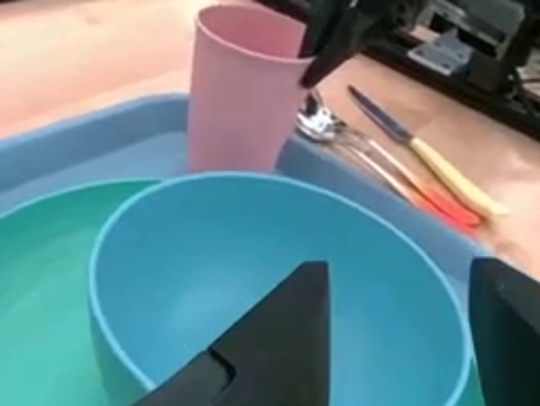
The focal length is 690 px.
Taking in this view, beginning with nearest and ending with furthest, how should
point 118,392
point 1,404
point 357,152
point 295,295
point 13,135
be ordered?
point 295,295 < point 118,392 < point 1,404 < point 13,135 < point 357,152

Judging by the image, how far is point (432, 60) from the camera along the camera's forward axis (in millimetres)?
730

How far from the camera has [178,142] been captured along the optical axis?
49.9 cm

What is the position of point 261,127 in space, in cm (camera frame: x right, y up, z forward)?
(-0.4, 4.7, 42.6)

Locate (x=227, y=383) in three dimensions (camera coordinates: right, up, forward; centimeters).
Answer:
(-0.4, -1.7, 6.9)

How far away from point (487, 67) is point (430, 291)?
0.465m

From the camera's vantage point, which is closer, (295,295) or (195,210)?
(295,295)

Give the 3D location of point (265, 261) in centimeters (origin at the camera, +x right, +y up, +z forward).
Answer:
(-0.1, -2.8, 33.5)

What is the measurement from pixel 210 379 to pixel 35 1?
0.636 meters

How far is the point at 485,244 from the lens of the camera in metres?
0.494

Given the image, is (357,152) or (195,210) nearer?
(195,210)

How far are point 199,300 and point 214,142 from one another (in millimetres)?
140

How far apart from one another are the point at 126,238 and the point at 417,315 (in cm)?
12.7

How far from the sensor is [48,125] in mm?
441

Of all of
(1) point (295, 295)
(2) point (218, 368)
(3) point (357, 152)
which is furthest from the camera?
(3) point (357, 152)

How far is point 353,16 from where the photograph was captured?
392 mm

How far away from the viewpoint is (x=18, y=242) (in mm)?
345

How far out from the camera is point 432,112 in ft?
2.190

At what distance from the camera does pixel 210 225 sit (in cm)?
32.4

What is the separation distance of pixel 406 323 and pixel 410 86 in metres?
0.453

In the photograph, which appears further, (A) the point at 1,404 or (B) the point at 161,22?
(B) the point at 161,22

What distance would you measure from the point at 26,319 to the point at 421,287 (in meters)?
0.178

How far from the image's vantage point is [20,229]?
34.6 centimetres
